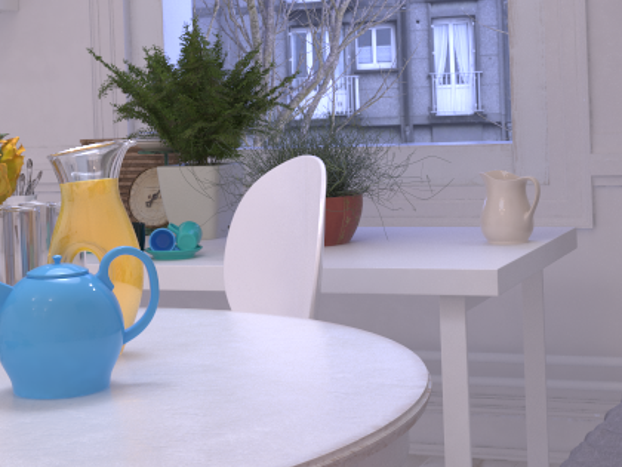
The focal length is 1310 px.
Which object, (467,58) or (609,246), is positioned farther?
(467,58)

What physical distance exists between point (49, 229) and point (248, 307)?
692 millimetres

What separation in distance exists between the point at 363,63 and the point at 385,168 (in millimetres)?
3567

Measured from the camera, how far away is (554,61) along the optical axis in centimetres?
331

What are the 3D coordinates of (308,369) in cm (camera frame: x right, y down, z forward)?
(0, 15, 152)

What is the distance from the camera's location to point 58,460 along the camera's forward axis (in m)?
1.18

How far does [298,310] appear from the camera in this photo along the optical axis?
7.42 feet

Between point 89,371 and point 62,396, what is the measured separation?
0.04 m

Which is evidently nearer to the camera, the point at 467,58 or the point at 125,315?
the point at 125,315

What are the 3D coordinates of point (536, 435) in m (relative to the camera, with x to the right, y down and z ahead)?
(0.53, 0.47, 3.10)

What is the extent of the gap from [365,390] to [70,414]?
0.30 metres

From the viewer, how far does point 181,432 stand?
49.7 inches

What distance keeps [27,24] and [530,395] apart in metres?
1.87

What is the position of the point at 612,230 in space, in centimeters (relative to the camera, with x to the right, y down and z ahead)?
(76, -1, 331)

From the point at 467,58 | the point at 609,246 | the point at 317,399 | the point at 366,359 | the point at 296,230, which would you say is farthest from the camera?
the point at 467,58

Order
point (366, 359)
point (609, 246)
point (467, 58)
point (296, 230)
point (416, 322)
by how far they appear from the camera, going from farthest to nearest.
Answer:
point (467, 58) → point (416, 322) → point (609, 246) → point (296, 230) → point (366, 359)

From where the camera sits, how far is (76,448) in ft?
4.01

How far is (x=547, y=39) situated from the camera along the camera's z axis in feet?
10.9

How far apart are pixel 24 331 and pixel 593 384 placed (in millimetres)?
2165

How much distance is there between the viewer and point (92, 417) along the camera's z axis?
1.34 m

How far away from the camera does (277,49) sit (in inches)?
285

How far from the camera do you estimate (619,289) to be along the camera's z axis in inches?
131

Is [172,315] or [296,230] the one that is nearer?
[172,315]
